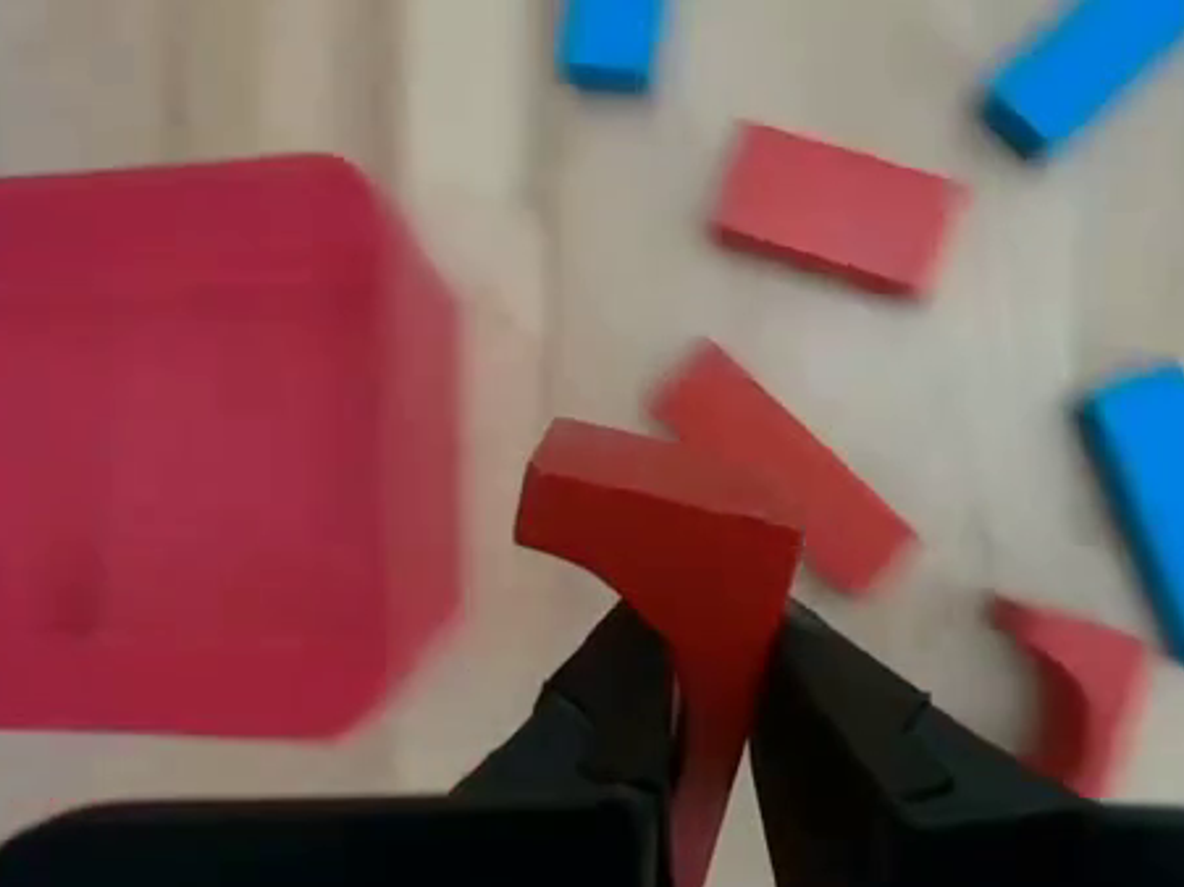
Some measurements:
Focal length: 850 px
With a gradient filter shading the lower part of the frame, which of the blue block @ (1153, 450) or the red block @ (828, 208) receives heavier shading?
The blue block
If objects are stored in an array ordered by image column, with index 0 at the left, which gets index 0: the blue block @ (1153, 450) or the red block @ (828, 208)?
The red block
After swapping the positions of the blue block @ (1153, 450) and the red block @ (828, 208) in an editor, which side of the red block @ (828, 208) is the blue block @ (1153, 450) on, left or right?
Left
